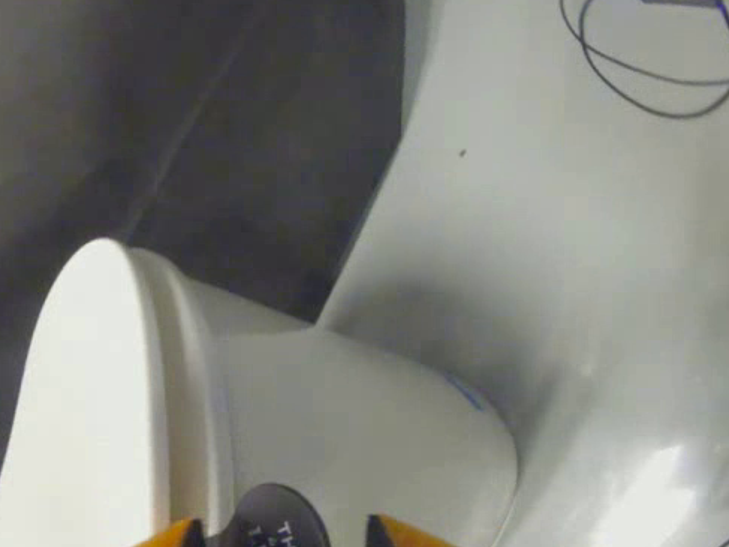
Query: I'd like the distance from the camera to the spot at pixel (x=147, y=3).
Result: 12.8 in.
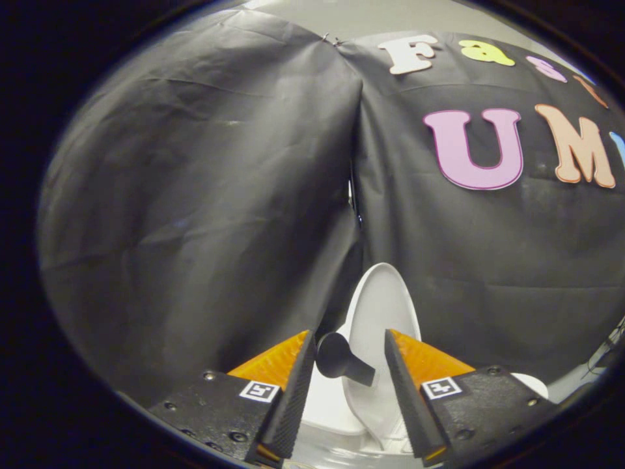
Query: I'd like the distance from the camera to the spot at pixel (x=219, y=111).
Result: 14.6 in.
